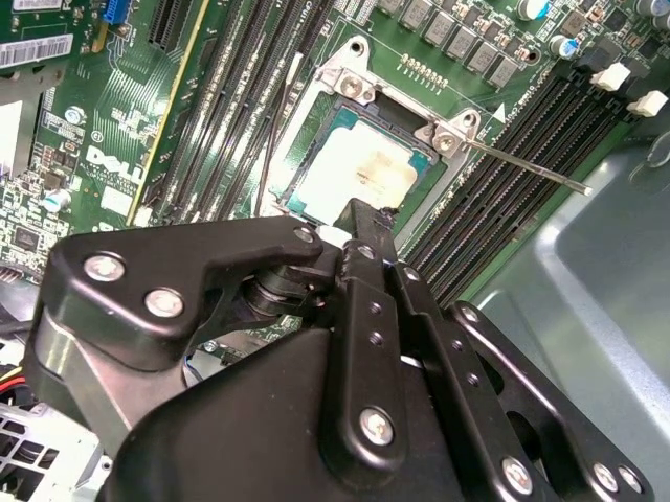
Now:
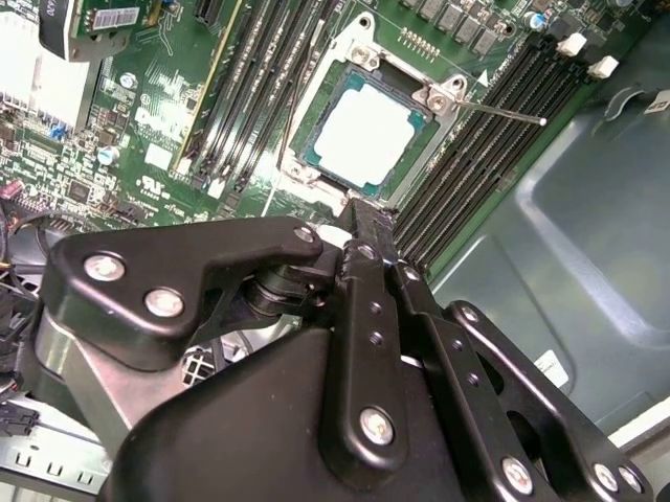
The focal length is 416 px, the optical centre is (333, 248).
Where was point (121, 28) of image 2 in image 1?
[49, 61]
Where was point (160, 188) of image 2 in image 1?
hidden
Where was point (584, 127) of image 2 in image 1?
[620, 169]
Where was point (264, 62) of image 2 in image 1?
[236, 94]
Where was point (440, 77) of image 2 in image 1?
[448, 112]
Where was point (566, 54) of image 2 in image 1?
[604, 89]
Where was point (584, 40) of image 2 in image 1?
[627, 72]
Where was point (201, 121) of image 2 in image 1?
[162, 164]
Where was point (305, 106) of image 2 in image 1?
[286, 145]
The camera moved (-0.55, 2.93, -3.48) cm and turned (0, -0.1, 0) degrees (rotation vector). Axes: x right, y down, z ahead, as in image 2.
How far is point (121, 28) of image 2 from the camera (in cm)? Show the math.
Match in image 1: (49, 61)
Lens distortion: small
With the camera's turn undone = (49, 61) rotated by (0, 0.1, 0) degrees = (50, 61)
Disparity in x = 50 - 121 = -71 px
Pixels from centre = 50 - 333 = -283 px
Depth = (focal length * move right - pixels from centre * move ahead) / disparity = (416 * (-0.55) - (-283) * (-3.48)) / (-71) = (-228.8 - 984.84) / (-71) = -1213.64 / (-71) = 17.1 cm
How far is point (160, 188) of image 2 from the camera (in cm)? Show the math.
Match in image 1: hidden, so can't triangulate
Estimated depth ≈ 24.5 cm
